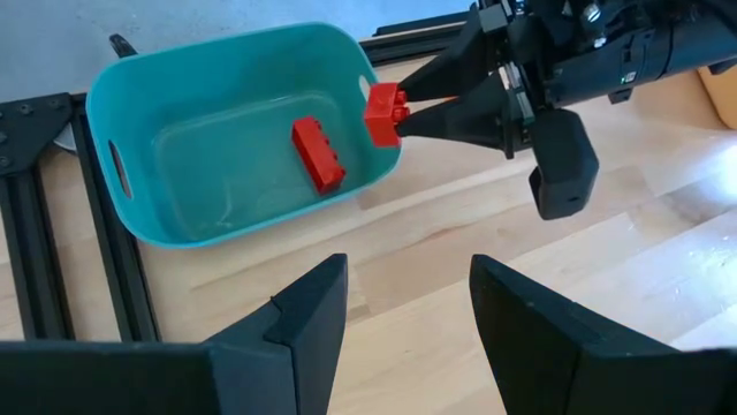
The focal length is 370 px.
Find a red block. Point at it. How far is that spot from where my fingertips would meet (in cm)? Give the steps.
Where the fingertips would meet: pixel (406, 276), depth ≈ 11.0 cm
Red block: pixel (311, 142), depth ≈ 33.8 cm
Forward = object depth - fingertip depth = 33.8 - 11.0 = 22.8 cm
Right of the fingertips ≈ -6.5 cm
Down from the fingertips ≈ -8.1 cm
Total distance = √(forward² + right² + down²) = √(22.8² + (-6.5)² + (-8.1)²) = 25.1 cm
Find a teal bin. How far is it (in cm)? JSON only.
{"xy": [196, 105], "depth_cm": 33.6}
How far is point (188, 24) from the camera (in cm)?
128.8
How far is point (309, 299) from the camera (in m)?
0.078
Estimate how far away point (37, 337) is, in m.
0.265
